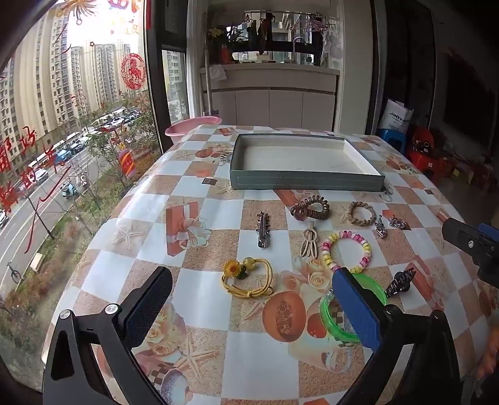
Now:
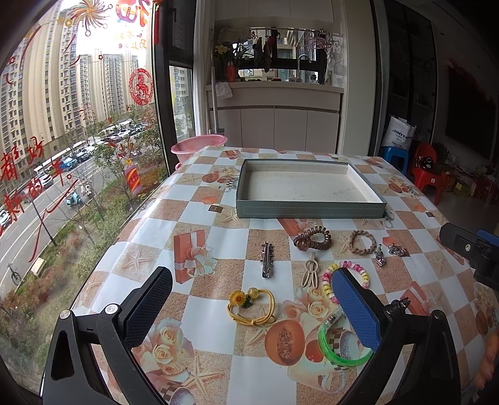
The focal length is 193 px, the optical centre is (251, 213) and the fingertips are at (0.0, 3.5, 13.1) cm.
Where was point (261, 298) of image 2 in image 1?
[257, 268]
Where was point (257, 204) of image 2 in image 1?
[252, 174]
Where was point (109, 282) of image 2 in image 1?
[99, 259]
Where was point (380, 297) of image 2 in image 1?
[383, 271]
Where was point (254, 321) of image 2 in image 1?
[250, 292]
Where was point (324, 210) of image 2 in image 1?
[322, 180]
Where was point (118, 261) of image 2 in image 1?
[109, 237]
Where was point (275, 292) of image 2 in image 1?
[272, 261]
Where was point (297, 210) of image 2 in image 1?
[293, 180]
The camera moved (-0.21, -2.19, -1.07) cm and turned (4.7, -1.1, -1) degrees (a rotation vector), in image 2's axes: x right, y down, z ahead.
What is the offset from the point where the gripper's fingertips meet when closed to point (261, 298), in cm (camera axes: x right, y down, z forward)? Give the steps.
Same point in image 1: (257, 268)
Lens distortion: too large to triangulate
Estimated depth ≈ 21.1 cm
Right of the camera ≈ 1.2 cm
Down from the camera ≈ 10.0 cm
Offset = (right, down, depth) - fingertips = (1.2, 10.0, 21.1) - (0.0, 3.5, 13.1) = (1.2, 6.5, 8.0) cm
Would closing now pinch that exact spot? no
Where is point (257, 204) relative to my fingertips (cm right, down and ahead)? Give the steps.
Same point in image 1: (252, 174)
Lens distortion: small
Without the rotation = (252, 174) rotated by (-4.7, 1.1, 1) degrees = (256, 190)
Parallax in y = 190 - 204 = -14 px
Pixels from centre = 190 - 213 = -23 px
Depth = (focal length × move down - pixels from centre × move ahead) / parallax = (193 × (-2.19) - (-23) × (-1.07)) / (-14) = (-422.67 - 24.61) / (-14) = -447.28 / (-14) = 31.9 cm
Right of the camera = (x - centre x) × depth / focal length = (257 - 251) × 31.9 / 193 = 1.0 cm
Down from the camera = (y - centre y) × depth / focal length = (204 - 213) × 31.9 / 193 = -1.5 cm
Offset = (right, down, depth) - fingertips = (1.0, -1.5, 31.9) - (0.0, 3.5, 13.1) = (1.0, -5.0, 18.8) cm
Would closing now pinch that exact spot? no
